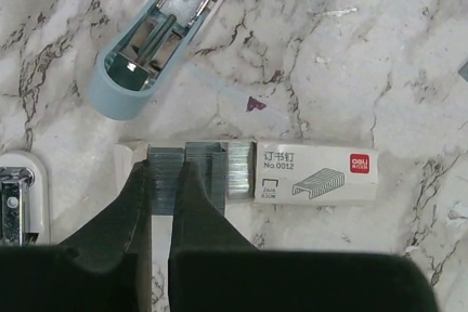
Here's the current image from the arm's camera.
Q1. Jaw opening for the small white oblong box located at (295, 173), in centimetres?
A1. about 2.7 centimetres

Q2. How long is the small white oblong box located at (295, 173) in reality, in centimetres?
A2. about 5.3 centimetres

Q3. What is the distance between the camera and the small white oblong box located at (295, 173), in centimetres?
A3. about 19.0 centimetres

